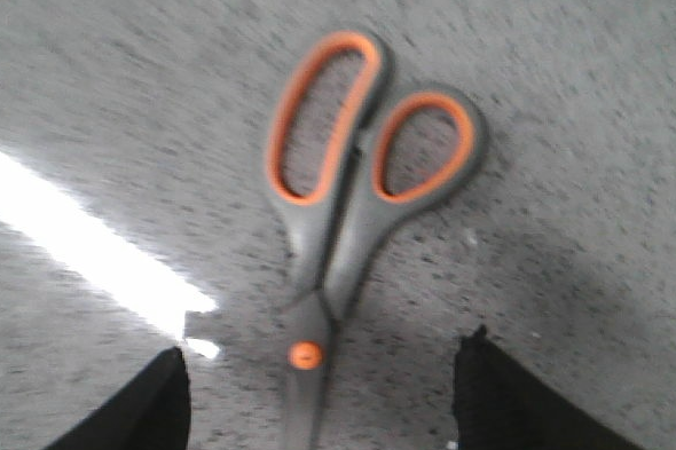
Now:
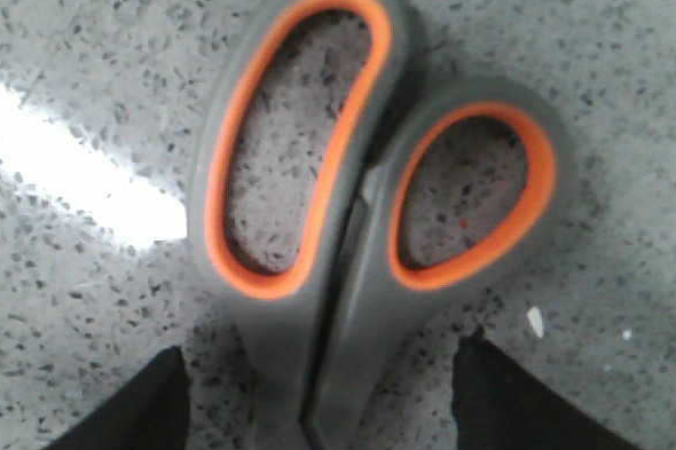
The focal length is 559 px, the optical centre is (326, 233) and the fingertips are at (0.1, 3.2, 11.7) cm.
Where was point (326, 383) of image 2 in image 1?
[333, 262]
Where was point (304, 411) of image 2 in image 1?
[319, 282]
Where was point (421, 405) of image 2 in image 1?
[396, 290]
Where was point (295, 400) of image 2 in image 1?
[314, 273]
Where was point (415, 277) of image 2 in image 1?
[389, 196]
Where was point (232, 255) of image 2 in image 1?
[280, 183]
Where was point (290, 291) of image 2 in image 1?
[313, 201]
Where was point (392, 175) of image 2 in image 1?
[377, 135]
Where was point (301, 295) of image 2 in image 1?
[320, 203]
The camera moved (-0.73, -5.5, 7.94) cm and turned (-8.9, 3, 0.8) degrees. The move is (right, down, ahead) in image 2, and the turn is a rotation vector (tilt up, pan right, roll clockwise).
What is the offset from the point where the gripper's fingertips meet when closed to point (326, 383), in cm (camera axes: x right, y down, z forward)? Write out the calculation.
Match in image 1: (333, 262)
Lens distortion: small
Without the rotation = (333, 262) rotated by (8.9, -3, -0.8) degrees = (303, 175)
Disparity in y = 175 - 383 = -208 px
Pixels from centre = 175 - 233 = -58 px
Depth = (focal length × move down - pixels from centre × move ahead) / disparity = (559 × (-5.5) - (-58) × 7.94) / (-208) = (-3074.5 - (-460.52)) / (-208) = -2613.98 / (-208) = 12.6 cm
Right of the camera = (x - centre x) × depth / focal length = (326 - 326) × 12.6 / 559 = 0.0 cm
Down from the camera = (y - centre y) × depth / focal length = (383 - 233) × 12.6 / 559 = 3.4 cm
From the fingertips = (right, down, depth) - fingertips = (0.0, 3.4, 12.6) - (0.1, 3.2, 11.7) = (-0.1, 0.2, 0.9) cm
Would the fingertips close on that exact spot? maybe
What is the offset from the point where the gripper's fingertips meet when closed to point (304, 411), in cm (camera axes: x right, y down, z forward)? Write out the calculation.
Match in image 1: (319, 282)
Lens distortion: small
Without the rotation = (319, 282) rotated by (8.9, -3, -0.8) degrees = (290, 195)
Disparity in y = 195 - 411 = -216 px
Pixels from centre = 195 - 233 = -38 px
Depth = (focal length × move down - pixels from centre × move ahead) / disparity = (559 × (-5.5) - (-38) × 7.94) / (-216) = (-3074.5 - (-301.72)) / (-216) = -2772.78 / (-216) = 12.8 cm
Right of the camera = (x - centre x) × depth / focal length = (304 - 326) × 12.8 / 559 = -0.5 cm
Down from the camera = (y - centre y) × depth / focal length = (411 - 233) × 12.8 / 559 = 4.1 cm
From the fingertips = (right, down, depth) - fingertips = (-0.5, 4.1, 12.8) - (0.1, 3.2, 11.7) = (-0.6, 0.9, 1.1) cm
Would the fingertips close on that exact spot? maybe
